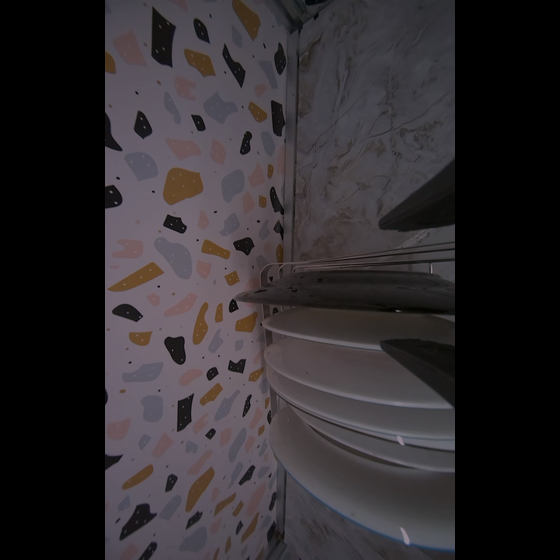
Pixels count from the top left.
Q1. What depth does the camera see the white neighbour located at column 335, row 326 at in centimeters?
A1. 14.6 centimetres

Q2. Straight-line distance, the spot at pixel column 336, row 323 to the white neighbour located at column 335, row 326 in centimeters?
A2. 0.5 centimetres

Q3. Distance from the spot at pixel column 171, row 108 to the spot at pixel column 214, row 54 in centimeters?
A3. 11.7 centimetres

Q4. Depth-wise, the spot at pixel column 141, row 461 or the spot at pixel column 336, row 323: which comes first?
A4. the spot at pixel column 336, row 323

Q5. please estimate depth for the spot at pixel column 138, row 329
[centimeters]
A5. 25.3 centimetres

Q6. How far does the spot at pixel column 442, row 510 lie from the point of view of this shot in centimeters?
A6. 13.7 centimetres

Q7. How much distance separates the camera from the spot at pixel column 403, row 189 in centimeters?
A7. 27.0 centimetres

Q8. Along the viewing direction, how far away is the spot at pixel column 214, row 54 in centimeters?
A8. 27.9 centimetres

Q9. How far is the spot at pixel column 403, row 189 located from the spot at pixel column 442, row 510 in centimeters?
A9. 32.5 centimetres

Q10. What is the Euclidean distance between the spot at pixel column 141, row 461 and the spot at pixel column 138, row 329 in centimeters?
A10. 18.9 centimetres

